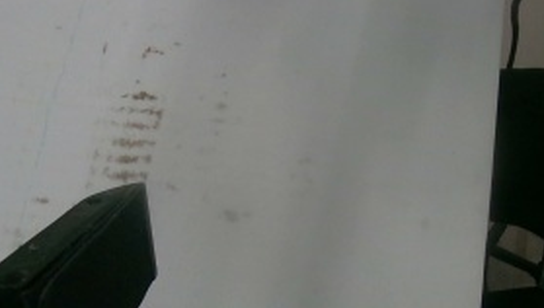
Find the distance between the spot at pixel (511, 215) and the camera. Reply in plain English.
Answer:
It's 407 millimetres away.
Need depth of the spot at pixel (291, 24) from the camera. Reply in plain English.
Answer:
Looks like 310 millimetres.
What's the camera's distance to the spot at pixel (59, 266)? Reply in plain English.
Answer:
The depth is 66 millimetres.
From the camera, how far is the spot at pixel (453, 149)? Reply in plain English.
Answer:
Estimated at 278 millimetres.
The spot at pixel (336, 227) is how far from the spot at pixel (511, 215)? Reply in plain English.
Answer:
~241 millimetres
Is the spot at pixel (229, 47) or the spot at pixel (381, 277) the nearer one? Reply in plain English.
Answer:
That's the spot at pixel (381, 277).
